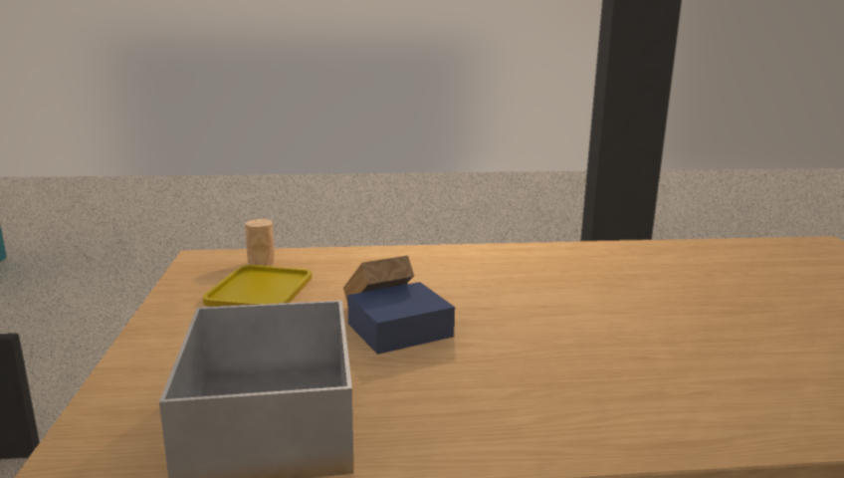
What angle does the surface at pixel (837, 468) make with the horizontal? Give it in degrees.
88
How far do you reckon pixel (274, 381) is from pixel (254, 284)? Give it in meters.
0.33
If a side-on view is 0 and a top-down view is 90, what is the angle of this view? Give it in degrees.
18
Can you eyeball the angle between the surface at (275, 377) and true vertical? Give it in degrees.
90
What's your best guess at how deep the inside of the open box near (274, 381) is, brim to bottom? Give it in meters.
0.09
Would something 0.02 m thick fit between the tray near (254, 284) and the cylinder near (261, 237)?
no
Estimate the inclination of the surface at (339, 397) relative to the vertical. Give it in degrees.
0
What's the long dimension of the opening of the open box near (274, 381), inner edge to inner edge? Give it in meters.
0.20
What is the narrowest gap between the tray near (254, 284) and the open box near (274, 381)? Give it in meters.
0.19
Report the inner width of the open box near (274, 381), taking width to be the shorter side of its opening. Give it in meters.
0.16
